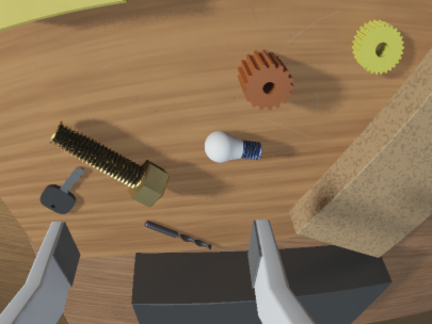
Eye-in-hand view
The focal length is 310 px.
Need depth of the bulb at pixel x=230, y=147 from the camera. In mm, please. Just the number.
Answer:
183
At what distance from the camera does the key at pixel x=61, y=194 appear (mm)? Just the number.
Answer:
212
How far is the gear at pixel x=263, y=75 from me, looking through this camera (mm)? Just the number.
Answer:
149
Compared with the bolt at pixel x=115, y=165, is pixel x=224, y=278 farther from the camera?
Answer:
yes
